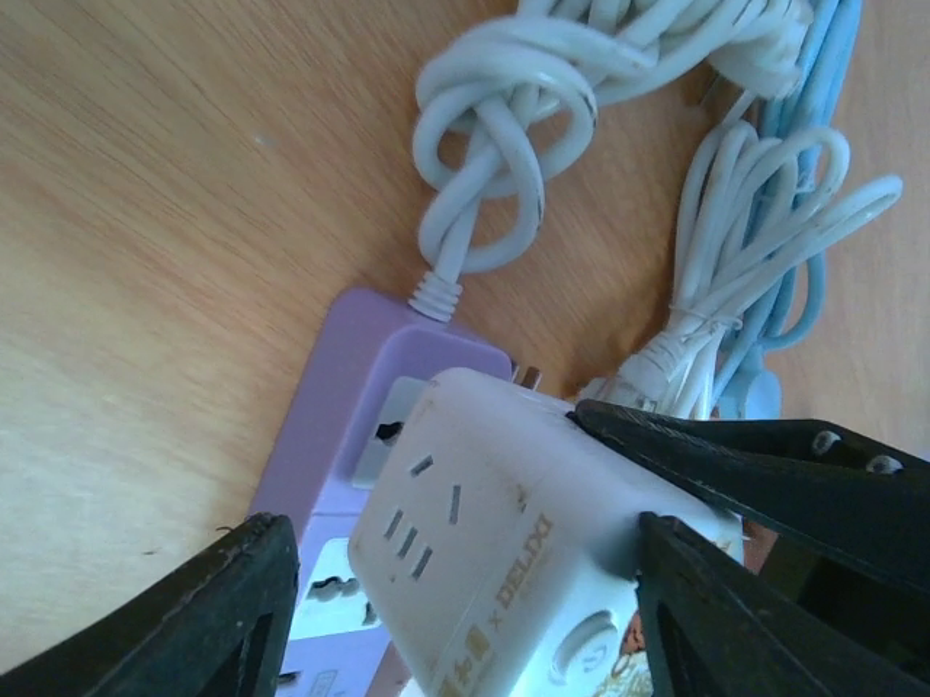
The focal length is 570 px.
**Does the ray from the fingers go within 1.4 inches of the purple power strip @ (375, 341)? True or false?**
True

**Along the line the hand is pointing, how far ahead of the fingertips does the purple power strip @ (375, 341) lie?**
5.6 centimeters

